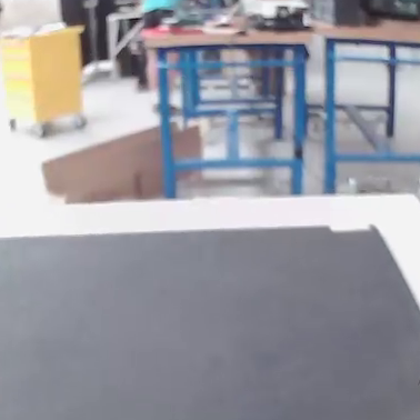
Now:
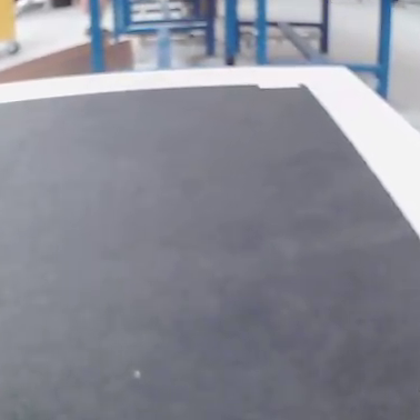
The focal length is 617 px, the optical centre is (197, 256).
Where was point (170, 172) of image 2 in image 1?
[244, 343]
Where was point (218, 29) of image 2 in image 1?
[286, 114]
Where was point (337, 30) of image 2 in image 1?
[403, 109]
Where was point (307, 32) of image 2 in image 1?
[374, 115]
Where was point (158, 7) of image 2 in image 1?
[226, 83]
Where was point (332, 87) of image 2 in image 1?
[401, 225]
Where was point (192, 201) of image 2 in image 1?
[265, 380]
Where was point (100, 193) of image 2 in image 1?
[178, 365]
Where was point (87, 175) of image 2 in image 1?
[164, 340]
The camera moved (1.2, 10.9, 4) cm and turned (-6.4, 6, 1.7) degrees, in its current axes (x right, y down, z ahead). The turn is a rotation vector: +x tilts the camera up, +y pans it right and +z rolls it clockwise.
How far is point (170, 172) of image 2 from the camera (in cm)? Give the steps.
In image 1: (244, 343)
Lens distortion: small
With the camera's turn undone = (244, 343) rotated by (6.4, -6, -1.7) degrees = (181, 273)
Disparity in y = 273 − 172 = 101 px
Pixels from centre = 273 − 256 = 17 px
Depth = (focal length × move down − pixels from centre × move ahead) ÷ disparity = (617 × 10.9 − 17 × 4) ÷ 101 = (6725.3 − 68) ÷ 101 = 6657.3 ÷ 101 = 65.9 cm
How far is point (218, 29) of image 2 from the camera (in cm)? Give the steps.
In image 1: (286, 114)
Lens distortion: too large to triangulate
Depth by eye ≈ 444.8 cm
